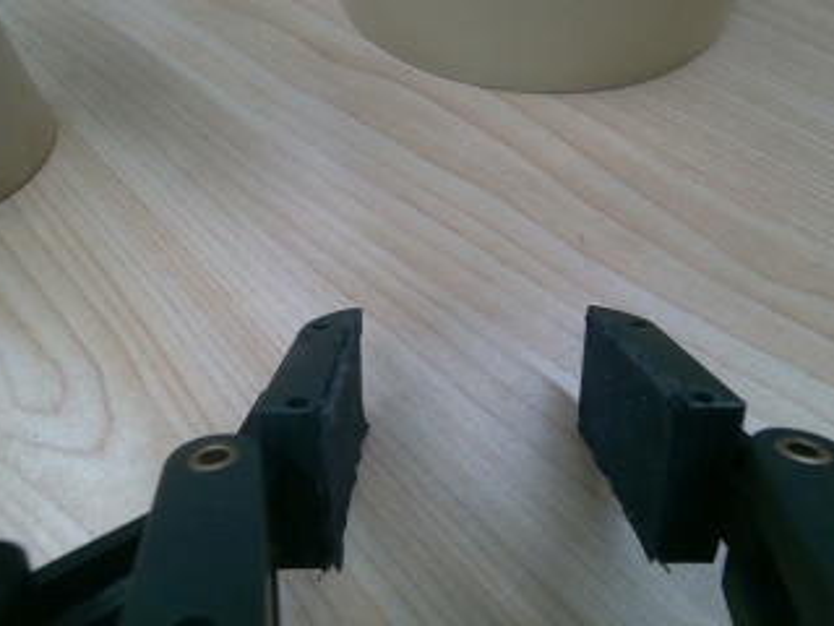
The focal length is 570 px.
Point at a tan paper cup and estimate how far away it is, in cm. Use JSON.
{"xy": [506, 45], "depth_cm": 14.8}
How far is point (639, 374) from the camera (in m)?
0.07
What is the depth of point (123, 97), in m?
0.16
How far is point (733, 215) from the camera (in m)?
0.14
